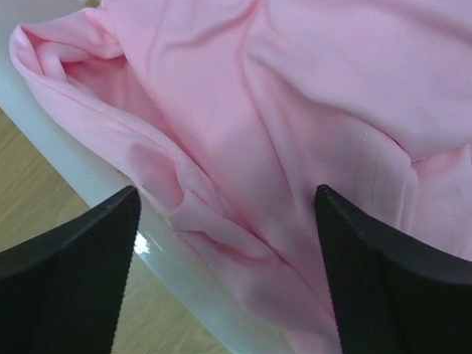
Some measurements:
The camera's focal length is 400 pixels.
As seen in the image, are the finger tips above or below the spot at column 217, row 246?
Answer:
Above
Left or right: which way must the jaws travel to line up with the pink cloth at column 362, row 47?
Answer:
Right
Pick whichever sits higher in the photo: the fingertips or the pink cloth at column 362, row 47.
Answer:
The pink cloth at column 362, row 47
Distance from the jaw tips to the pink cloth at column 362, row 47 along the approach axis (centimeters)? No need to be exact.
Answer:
~4 cm
